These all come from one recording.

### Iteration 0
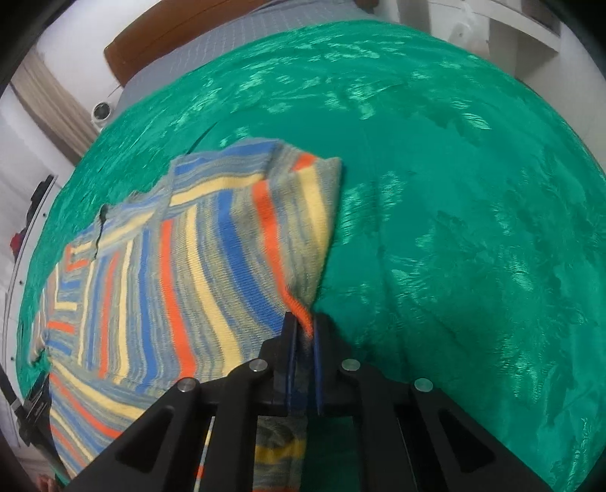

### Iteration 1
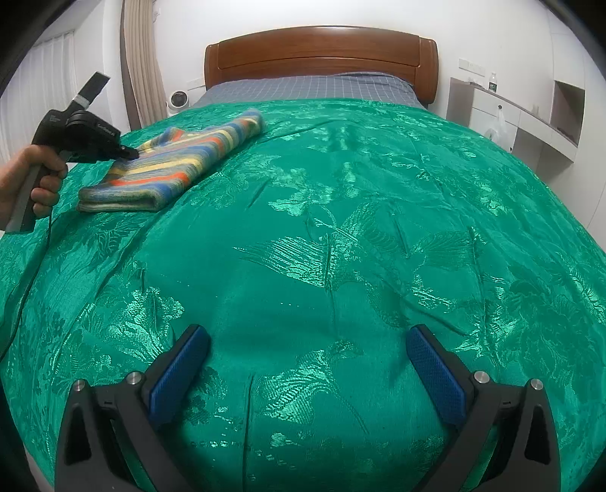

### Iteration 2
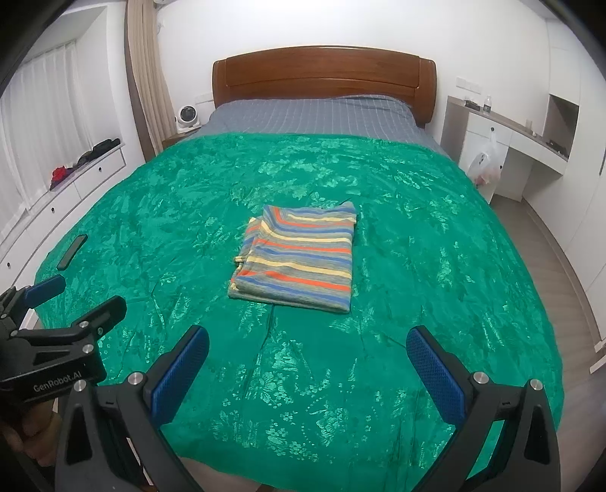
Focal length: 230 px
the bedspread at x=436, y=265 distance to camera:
41 cm
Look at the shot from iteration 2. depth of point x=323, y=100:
135 cm
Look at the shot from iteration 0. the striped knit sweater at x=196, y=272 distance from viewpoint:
12 cm
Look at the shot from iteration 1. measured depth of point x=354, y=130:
32 cm
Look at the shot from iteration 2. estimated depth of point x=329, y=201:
57 cm
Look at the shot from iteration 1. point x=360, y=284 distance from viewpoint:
10 cm
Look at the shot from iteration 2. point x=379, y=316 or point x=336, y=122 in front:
point x=379, y=316
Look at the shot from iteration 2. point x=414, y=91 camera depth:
125 cm
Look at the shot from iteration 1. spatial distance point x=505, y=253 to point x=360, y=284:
11 cm
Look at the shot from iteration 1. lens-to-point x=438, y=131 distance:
37 cm
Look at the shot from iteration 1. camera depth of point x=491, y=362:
7 cm
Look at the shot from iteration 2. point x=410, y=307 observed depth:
35 cm
